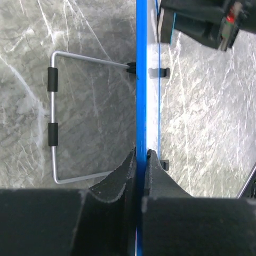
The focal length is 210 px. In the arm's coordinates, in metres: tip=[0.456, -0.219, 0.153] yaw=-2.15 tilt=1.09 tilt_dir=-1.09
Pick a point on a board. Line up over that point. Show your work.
Board: pixel (141, 64)
Spot straight below the gripper: (68, 142)
Offset right in the image: about -0.023 m, after correcting for the viewing angle (in raw pixels, the point is right of the landing spot)
Offset up in the image: about 0.053 m
Image right, in the arm's axes = (cos(yaw), sin(yaw)) = (cos(-2.15), sin(-2.15)) = (-0.547, -0.837)
Image up, in the arm's axes = (-sin(yaw), cos(yaw)) = (0.837, -0.547)
Move = offset right * image right + offset up * image up = -0.023 * (-0.547, -0.837) + 0.053 * (0.837, -0.547) = (0.057, -0.010) m
Goal = tip + move = (0.456, -0.219) + (0.057, -0.010) = (0.513, -0.229) m
Distance to move = sqrt(0.057^2 + (-0.010)^2) = 0.058 m
Lined up before the move (within 0.02 m)? 0.058 >= 0.02, so no
